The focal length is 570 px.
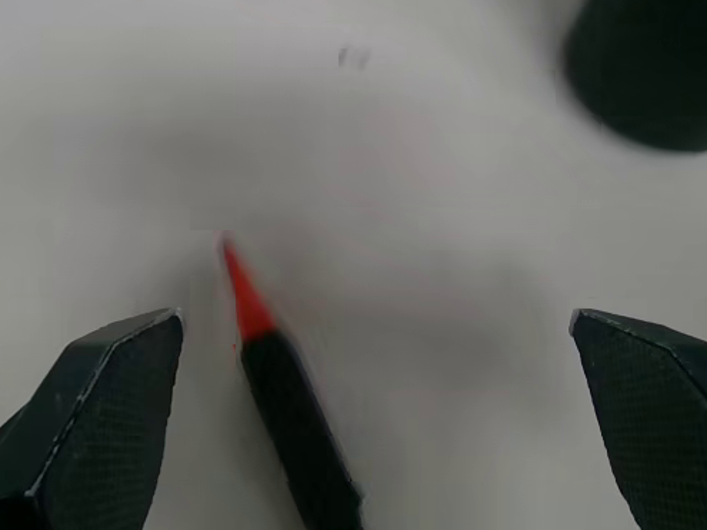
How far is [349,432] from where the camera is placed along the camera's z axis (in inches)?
4.71

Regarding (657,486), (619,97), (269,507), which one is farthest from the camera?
(619,97)

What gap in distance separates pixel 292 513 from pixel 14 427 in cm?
6.5

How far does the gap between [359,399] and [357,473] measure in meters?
0.02

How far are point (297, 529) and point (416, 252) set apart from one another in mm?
69

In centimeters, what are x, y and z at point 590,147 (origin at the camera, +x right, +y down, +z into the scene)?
(6.8, -3.4, 16.5)

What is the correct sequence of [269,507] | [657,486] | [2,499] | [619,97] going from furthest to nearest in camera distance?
[619,97]
[269,507]
[657,486]
[2,499]

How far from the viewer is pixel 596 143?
0.17m

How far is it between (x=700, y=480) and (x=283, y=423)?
76 millimetres

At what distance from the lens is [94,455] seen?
64mm

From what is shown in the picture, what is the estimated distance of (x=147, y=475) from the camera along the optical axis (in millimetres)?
80

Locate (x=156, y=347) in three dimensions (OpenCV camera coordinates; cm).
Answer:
(-3.1, 1.3, 8.7)

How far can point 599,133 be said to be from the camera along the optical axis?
0.551 ft

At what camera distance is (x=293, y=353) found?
5.00 inches

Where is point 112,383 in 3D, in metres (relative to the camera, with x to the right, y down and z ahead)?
(-0.030, 0.015, 0.069)

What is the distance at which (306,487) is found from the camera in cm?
11.3

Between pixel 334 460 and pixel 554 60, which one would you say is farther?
pixel 554 60

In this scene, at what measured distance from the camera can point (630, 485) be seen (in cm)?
8.5

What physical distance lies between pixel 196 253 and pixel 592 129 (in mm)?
118

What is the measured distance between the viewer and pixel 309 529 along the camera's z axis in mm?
110

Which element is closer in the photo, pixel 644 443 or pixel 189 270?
pixel 644 443

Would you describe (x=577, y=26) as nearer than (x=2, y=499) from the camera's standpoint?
No
